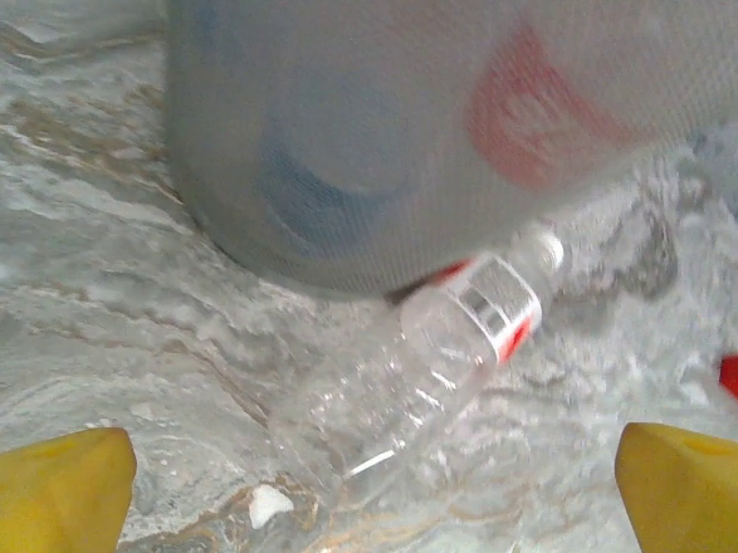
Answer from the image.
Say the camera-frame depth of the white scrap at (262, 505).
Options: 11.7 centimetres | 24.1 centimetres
24.1 centimetres
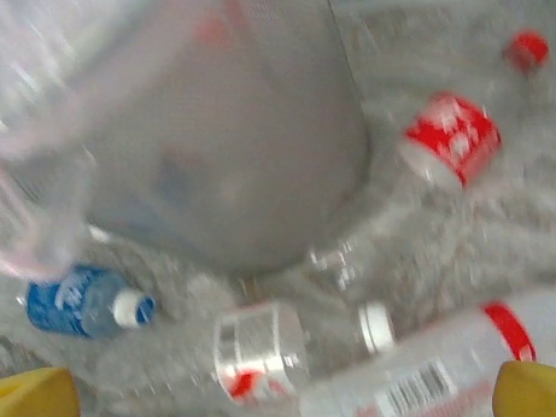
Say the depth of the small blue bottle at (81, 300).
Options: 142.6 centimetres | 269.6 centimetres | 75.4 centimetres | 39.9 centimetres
39.9 centimetres
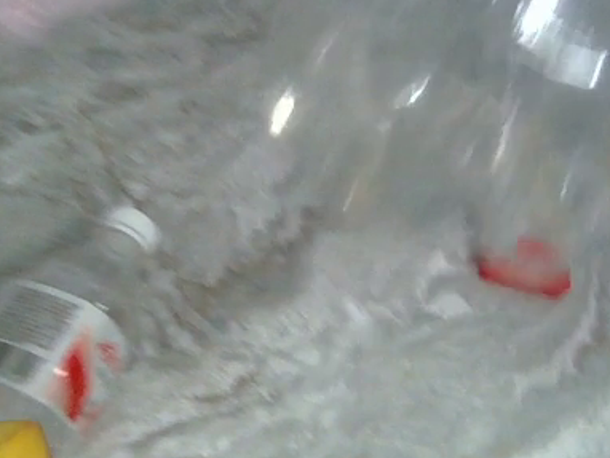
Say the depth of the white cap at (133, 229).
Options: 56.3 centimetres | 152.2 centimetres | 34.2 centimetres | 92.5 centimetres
34.2 centimetres
